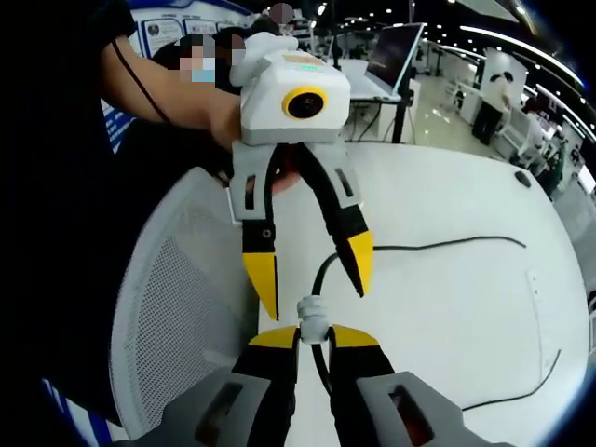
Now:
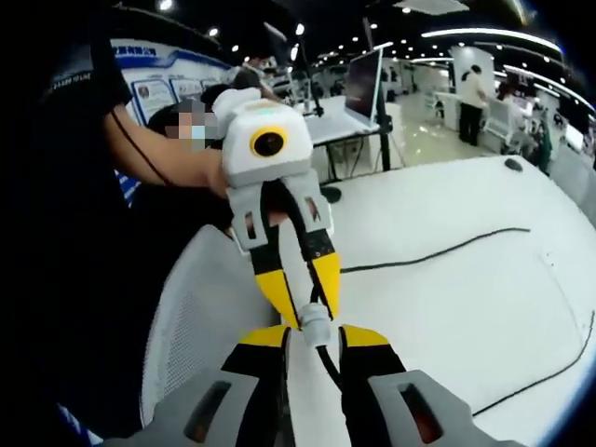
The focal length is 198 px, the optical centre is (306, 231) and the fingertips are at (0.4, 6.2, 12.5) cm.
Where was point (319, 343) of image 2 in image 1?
[315, 340]
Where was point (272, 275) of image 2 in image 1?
[261, 256]
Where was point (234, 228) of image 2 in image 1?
[230, 189]
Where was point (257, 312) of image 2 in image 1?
[233, 276]
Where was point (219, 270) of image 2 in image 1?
[202, 215]
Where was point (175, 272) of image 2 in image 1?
[153, 219]
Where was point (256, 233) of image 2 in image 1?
[255, 203]
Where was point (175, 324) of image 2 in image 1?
[149, 277]
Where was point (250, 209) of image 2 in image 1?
[255, 172]
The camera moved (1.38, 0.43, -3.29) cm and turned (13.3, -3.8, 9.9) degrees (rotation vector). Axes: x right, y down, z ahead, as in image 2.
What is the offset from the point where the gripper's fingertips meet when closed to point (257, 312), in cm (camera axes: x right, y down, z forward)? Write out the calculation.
In image 1: (233, 276)
Lens distortion: too large to triangulate
Depth by eye: about 31.0 cm
Right of the camera: about -8.4 cm
Down from the camera: about 13.8 cm
Offset = (right, down, depth) - fingertips = (-8.4, 13.8, 31.0) - (0.4, 6.2, 12.5) = (-8.8, 7.6, 18.5) cm
Is that point where the fingertips would close? no
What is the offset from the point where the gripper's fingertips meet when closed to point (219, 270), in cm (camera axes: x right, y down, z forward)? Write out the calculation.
In image 1: (202, 215)
Lens distortion: too large to triangulate
Depth by eye: about 28.9 cm
Right of the camera: about -13.9 cm
Down from the camera: about 6.2 cm
Offset = (right, down, depth) - fingertips = (-13.9, 6.2, 28.9) - (0.4, 6.2, 12.5) = (-14.3, 0.0, 16.4) cm
Is that point where the fingertips would close? no
